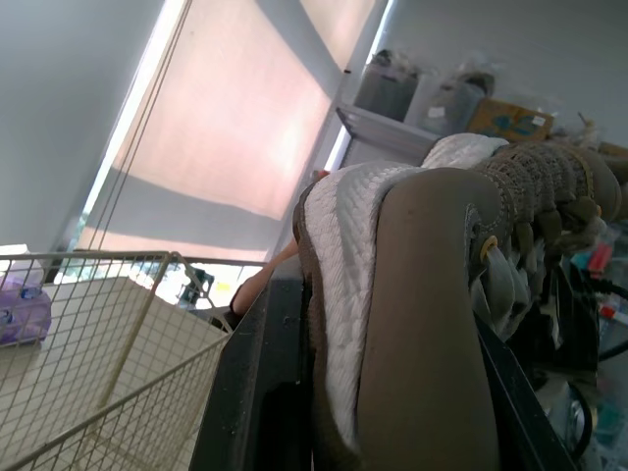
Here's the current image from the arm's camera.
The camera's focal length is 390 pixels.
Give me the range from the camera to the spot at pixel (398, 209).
About 7.3 centimeters.
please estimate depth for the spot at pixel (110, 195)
Approximately 104.1 centimeters.
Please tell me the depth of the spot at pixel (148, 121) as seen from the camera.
103.2 centimeters, roughly.
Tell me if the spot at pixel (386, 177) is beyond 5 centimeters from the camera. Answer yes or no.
Yes.
